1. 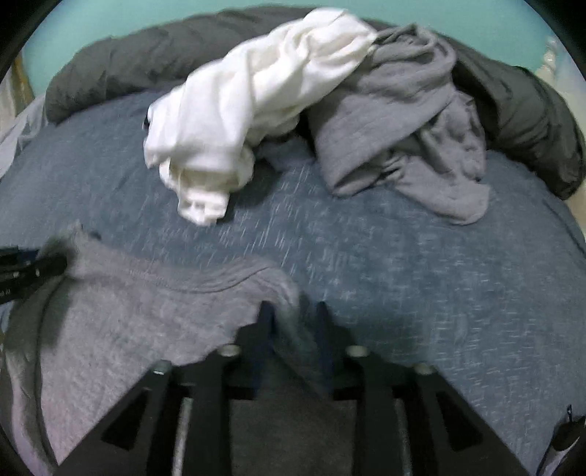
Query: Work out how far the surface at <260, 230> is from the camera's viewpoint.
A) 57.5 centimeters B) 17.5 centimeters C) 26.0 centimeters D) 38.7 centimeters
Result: B
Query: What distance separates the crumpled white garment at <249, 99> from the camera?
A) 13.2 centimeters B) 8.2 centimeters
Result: A
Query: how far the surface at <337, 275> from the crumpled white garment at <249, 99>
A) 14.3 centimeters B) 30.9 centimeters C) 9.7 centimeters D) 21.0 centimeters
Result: A
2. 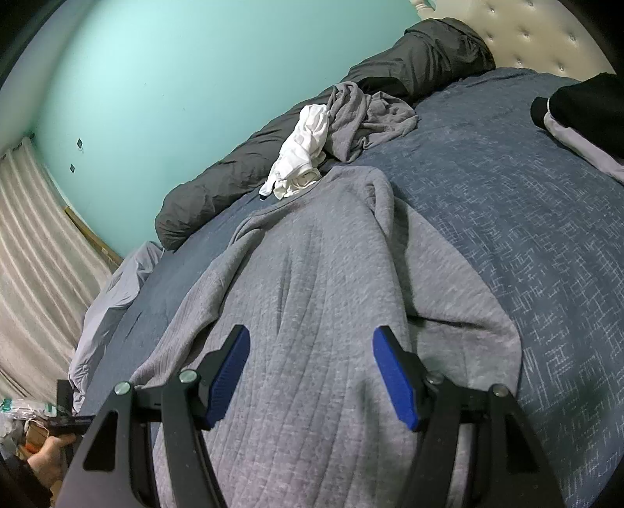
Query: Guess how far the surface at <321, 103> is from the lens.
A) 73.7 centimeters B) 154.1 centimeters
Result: A
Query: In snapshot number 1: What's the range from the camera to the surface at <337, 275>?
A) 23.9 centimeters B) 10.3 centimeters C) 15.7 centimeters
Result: C
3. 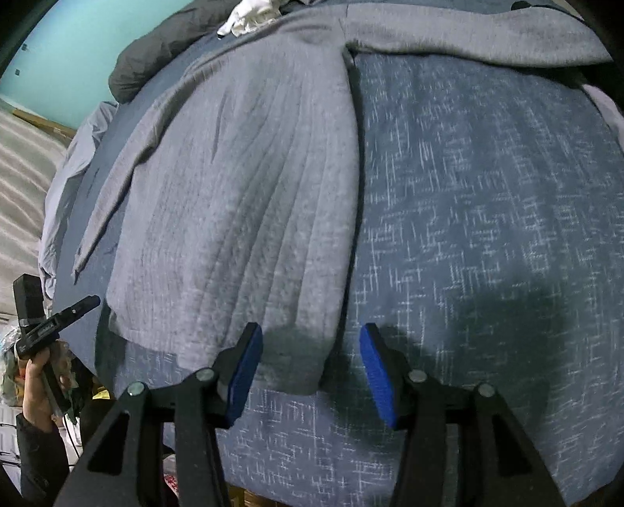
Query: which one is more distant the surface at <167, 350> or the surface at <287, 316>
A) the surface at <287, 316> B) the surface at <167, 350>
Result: B
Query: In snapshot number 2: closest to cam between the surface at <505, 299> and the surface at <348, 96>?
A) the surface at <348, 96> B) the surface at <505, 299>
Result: B
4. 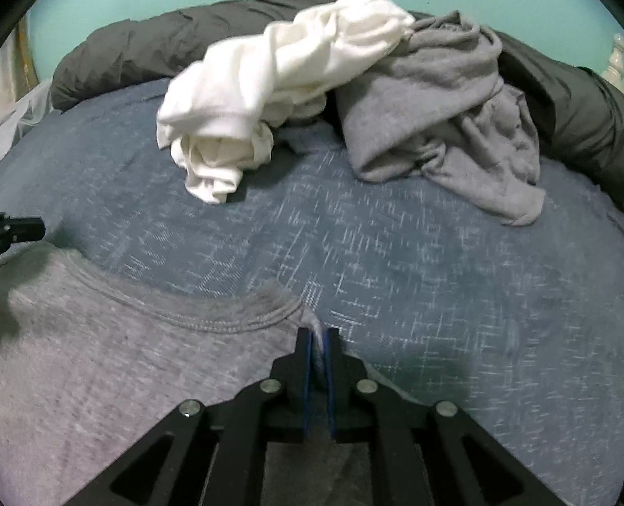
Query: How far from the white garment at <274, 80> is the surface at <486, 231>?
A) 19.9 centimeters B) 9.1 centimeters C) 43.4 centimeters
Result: A
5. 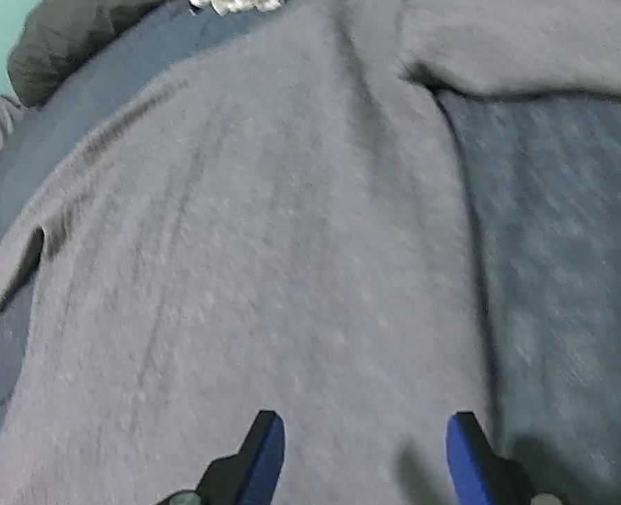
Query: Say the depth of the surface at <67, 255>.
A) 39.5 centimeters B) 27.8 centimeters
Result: A
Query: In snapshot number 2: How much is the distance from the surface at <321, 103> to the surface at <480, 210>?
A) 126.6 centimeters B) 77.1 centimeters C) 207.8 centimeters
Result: B
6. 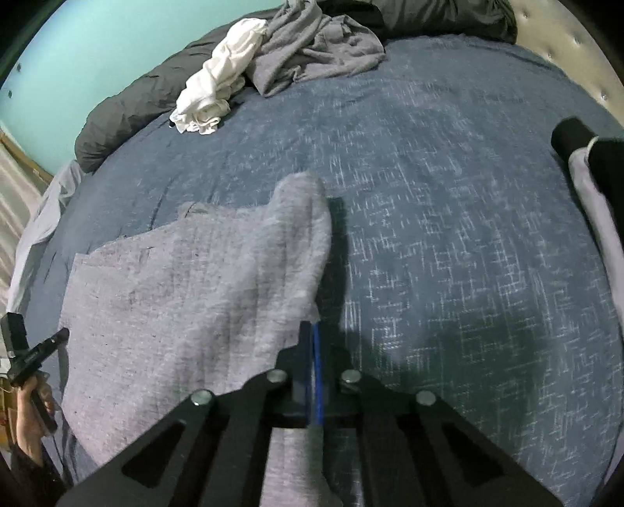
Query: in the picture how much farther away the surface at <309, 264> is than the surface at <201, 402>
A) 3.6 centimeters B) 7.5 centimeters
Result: B
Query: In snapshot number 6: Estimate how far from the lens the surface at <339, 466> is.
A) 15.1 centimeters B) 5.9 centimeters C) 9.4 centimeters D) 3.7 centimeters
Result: C
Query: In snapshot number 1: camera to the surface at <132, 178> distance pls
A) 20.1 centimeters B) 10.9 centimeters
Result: A
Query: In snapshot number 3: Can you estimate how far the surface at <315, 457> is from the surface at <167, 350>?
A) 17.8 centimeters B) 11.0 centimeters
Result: A
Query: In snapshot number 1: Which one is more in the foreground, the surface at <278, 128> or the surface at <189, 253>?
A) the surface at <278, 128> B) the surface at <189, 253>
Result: B
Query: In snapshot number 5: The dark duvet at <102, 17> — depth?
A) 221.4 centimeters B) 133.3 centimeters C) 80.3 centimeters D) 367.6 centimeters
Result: C
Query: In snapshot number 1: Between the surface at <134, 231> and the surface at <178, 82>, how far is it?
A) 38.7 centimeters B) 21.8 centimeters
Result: A
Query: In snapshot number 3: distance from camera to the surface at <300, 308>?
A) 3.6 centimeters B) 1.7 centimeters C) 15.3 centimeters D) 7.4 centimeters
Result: C
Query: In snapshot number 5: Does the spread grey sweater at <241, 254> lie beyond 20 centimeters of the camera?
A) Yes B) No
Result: A
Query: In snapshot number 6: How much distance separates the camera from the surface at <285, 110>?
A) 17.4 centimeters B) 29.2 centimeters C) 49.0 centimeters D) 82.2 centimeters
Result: B
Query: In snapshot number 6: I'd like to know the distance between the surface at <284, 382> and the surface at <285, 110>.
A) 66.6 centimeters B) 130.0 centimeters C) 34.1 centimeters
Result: C
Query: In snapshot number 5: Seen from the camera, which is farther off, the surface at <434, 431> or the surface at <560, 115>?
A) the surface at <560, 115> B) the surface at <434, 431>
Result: A
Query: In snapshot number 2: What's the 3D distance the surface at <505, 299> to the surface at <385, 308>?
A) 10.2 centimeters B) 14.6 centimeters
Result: A
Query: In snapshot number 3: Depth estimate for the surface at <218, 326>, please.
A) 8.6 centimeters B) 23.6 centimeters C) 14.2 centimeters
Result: C
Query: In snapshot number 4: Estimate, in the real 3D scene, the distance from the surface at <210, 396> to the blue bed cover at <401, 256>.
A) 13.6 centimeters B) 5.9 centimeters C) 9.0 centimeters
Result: A
